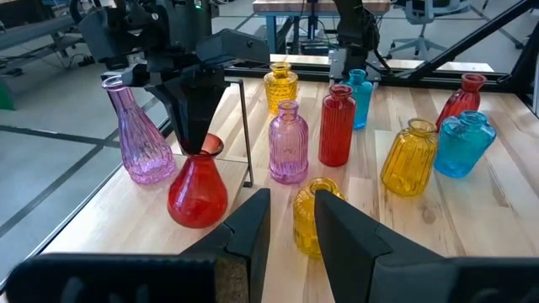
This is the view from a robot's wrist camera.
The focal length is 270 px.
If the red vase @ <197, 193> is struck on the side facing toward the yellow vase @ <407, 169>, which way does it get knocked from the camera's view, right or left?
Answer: left
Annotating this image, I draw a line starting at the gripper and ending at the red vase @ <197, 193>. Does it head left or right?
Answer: left
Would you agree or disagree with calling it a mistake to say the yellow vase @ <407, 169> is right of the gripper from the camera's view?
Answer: disagree
